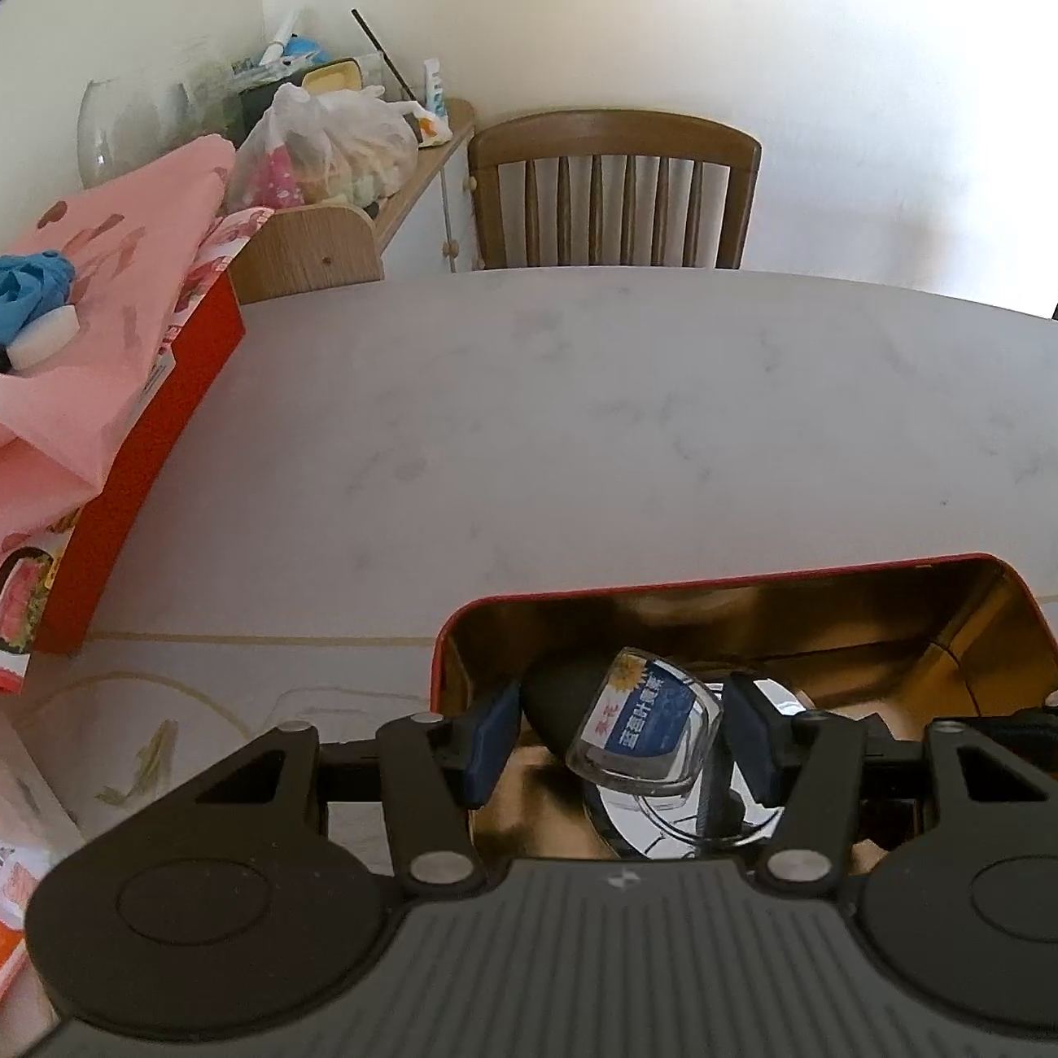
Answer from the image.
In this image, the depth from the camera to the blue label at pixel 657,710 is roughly 154 mm.
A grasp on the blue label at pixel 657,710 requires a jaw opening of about 17 mm.
